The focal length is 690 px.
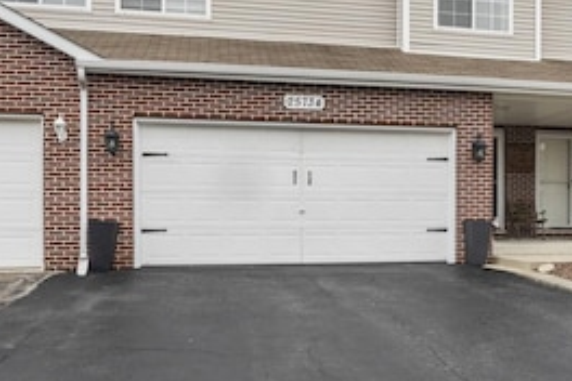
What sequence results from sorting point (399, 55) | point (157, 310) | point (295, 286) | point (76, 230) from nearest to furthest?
point (157, 310) → point (295, 286) → point (76, 230) → point (399, 55)

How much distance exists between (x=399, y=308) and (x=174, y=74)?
5616mm

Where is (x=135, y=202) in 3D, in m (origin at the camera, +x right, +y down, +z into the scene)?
(-2.31, 0.21, 11.16)

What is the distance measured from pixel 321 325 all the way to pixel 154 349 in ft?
5.58

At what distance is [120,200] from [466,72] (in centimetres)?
626

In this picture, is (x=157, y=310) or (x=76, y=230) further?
(x=76, y=230)

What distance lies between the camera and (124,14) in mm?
13789

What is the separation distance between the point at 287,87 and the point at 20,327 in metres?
6.14

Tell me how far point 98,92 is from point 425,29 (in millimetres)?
6747

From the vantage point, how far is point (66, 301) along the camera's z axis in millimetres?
8214

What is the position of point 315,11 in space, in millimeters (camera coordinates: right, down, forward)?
(644, -3624, 14484)

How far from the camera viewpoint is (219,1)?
14169mm

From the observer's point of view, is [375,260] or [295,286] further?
[375,260]

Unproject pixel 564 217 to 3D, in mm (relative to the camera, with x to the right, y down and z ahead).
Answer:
(6644, 639, 15935)

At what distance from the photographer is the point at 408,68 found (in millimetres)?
12265

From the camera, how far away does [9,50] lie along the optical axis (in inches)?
434

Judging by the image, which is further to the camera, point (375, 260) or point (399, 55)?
point (399, 55)

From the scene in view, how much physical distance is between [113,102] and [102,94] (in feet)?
0.66

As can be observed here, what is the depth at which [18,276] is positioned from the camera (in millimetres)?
10392

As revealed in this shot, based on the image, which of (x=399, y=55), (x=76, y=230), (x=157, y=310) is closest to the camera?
(x=157, y=310)

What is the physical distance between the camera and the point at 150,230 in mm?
11282

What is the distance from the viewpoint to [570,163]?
16.1m

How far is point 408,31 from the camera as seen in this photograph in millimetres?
14201
